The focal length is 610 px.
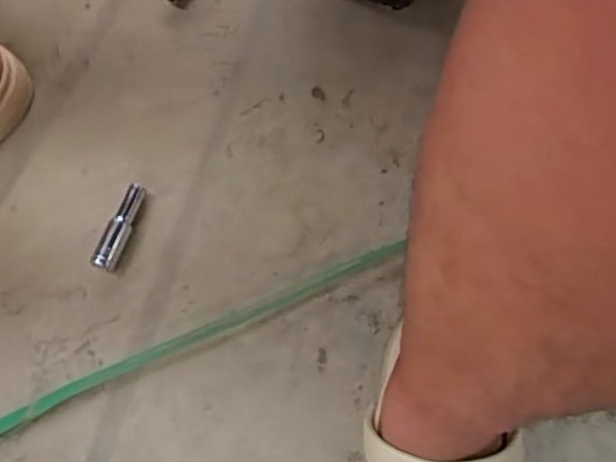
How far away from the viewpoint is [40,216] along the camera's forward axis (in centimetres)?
54.5

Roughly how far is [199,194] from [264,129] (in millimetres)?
85

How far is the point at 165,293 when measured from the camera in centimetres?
51.7

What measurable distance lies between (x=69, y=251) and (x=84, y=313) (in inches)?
2.29

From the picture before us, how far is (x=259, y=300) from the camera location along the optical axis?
0.512 m

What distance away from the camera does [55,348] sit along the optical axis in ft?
1.652

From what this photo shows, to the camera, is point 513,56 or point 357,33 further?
point 357,33

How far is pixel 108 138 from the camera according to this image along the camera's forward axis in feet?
1.862

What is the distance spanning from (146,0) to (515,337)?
0.549 m

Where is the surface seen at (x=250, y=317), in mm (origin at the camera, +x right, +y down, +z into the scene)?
(-48, 72, 511)

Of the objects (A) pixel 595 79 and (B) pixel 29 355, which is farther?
(B) pixel 29 355

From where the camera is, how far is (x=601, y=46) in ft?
0.289

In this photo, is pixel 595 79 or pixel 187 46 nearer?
pixel 595 79

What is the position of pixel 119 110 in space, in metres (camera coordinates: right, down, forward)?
(-0.177, -0.113, 0.576)

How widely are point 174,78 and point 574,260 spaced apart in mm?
509

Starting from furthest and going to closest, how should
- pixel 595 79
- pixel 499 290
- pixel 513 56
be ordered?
pixel 499 290, pixel 513 56, pixel 595 79

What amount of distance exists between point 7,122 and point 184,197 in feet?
0.617

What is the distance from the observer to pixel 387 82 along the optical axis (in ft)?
1.891

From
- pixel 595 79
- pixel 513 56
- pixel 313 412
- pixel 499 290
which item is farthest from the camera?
pixel 313 412

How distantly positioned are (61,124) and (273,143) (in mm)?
201

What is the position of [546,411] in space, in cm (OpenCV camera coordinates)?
(8.9, 6.8, 22.9)

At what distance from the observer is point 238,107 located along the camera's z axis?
571mm

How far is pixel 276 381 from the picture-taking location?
0.498 meters
